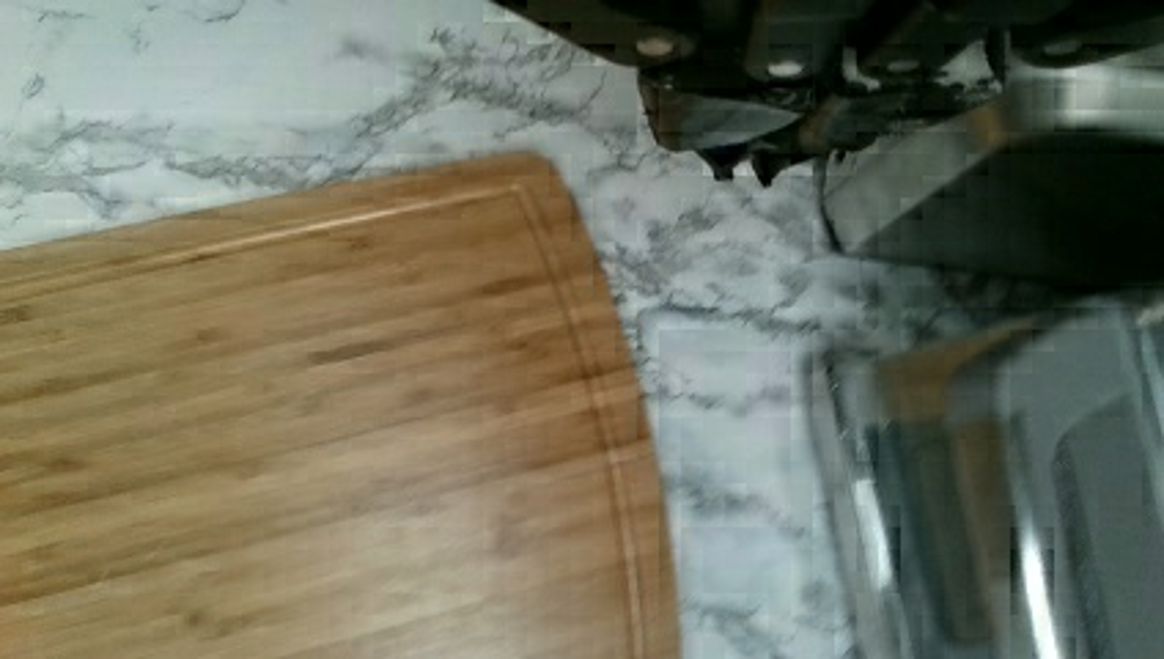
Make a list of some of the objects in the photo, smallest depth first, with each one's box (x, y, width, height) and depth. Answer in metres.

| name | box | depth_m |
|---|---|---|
| stainless steel container | [810, 302, 354, 357] | 0.228 |
| stainless steel container | [824, 49, 340, 237] | 0.335 |
| wooden cutting board | [0, 157, 678, 502] | 0.405 |

